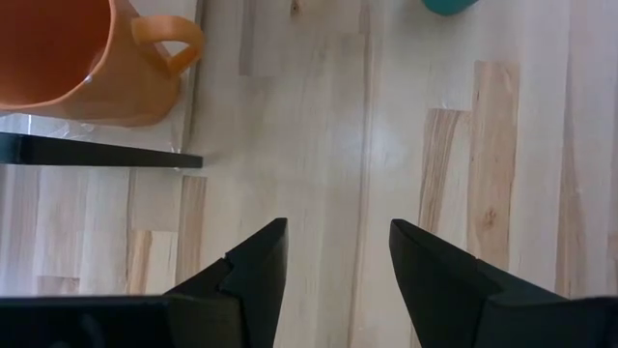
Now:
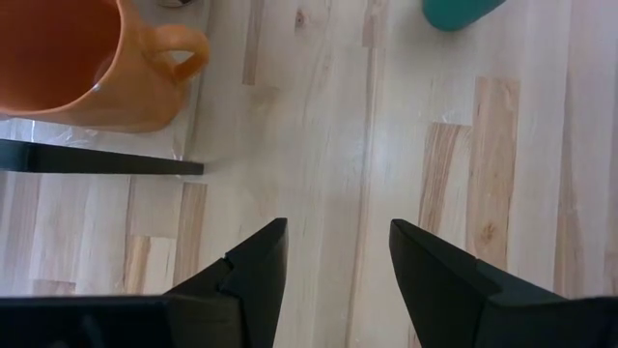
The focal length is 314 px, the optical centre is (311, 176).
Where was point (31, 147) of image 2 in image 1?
[23, 139]
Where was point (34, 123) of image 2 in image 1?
[30, 117]
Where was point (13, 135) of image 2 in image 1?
[11, 129]
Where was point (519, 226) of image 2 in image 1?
[521, 211]
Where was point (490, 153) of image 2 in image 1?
[490, 138]
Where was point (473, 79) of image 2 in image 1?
[472, 64]
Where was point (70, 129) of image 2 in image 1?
[66, 123]
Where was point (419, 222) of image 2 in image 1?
[420, 211]
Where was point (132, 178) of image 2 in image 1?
[131, 171]
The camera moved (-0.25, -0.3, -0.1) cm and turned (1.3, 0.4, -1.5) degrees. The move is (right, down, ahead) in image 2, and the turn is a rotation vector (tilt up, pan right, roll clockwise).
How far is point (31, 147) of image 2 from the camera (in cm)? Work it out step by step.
Same point in image 1: (23, 139)
Lens distortion: small
Corrected for the turn = (23, 139) rotated by (-1.3, -0.4, 1.5) degrees = (21, 138)
Shift in x = 21 - 31 = -10 px
Pixels from centre = 21 - 311 = -290 px
Depth = (focal length * move right - pixels from centre * move ahead) / shift = (314 * (-0.25) - (-290) * (-0.1)) / (-10) = (-78.5 - 29) / (-10) = -107.5 / (-10) = 10.8 cm
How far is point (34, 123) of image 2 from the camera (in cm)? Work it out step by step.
Same point in image 1: (30, 117)
Lens distortion: small
Corrected for the turn = (30, 117) rotated by (-1.3, -0.4, 1.5) degrees = (29, 117)
Shift in y = 117 - 123 = -6 px, too small to triangulate
Estimated depth: about 24.3 cm
